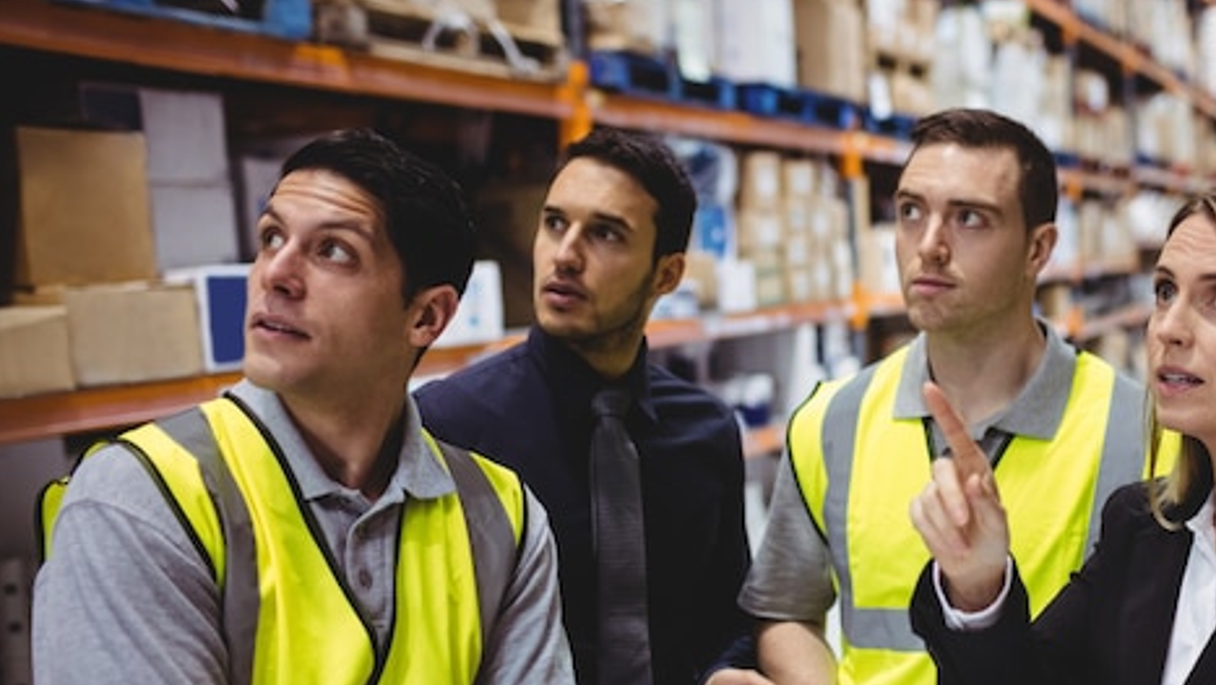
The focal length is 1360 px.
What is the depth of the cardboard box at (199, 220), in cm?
295.3
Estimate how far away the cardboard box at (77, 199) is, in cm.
250.8
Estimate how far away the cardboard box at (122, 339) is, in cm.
249.6
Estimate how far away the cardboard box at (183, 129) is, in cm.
295.1
